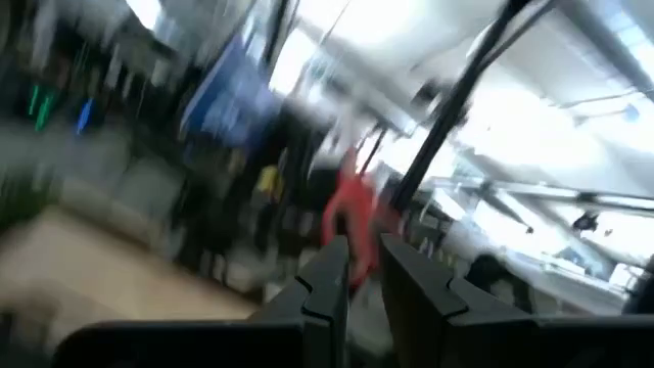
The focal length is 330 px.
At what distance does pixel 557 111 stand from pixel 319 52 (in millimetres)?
2477

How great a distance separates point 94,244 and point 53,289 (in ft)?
0.60

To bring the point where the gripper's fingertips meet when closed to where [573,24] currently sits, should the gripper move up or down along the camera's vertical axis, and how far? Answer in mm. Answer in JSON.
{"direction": "up", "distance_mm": 1100}

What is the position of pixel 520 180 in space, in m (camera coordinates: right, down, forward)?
(2.395, -0.092, 4.123)

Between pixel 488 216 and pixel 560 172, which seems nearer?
pixel 560 172

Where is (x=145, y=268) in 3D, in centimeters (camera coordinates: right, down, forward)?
(-35.2, 15.4, 62.9)

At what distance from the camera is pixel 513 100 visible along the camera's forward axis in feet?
10.20

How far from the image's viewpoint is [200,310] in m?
0.60

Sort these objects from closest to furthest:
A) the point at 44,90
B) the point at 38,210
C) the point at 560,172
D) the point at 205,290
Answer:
the point at 38,210, the point at 205,290, the point at 44,90, the point at 560,172

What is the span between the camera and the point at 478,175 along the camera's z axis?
170.42 inches

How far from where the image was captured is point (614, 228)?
13.943 ft

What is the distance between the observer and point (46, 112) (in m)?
3.23

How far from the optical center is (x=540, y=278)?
4322 millimetres

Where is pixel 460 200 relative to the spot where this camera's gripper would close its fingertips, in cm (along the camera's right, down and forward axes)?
(174.8, 15.7, 433.2)

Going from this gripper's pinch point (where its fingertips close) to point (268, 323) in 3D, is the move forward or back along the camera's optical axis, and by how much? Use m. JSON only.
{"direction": "back", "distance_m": 0.073}

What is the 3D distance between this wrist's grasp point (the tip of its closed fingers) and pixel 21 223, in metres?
0.54

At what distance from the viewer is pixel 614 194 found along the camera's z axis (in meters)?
3.48

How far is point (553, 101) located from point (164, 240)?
329.9 cm

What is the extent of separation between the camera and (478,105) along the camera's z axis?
335.8cm

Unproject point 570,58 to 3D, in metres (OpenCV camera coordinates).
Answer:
(1.786, -0.955, 2.424)

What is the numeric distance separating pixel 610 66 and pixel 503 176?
2.01 m

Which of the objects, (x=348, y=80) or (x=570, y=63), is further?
(x=348, y=80)

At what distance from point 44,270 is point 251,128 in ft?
4.18

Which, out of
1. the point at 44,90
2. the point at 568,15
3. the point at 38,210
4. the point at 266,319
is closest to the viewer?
the point at 266,319

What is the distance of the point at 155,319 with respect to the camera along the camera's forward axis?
0.50 m

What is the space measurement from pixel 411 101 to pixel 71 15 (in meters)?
3.65

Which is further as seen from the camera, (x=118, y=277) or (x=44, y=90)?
(x=44, y=90)
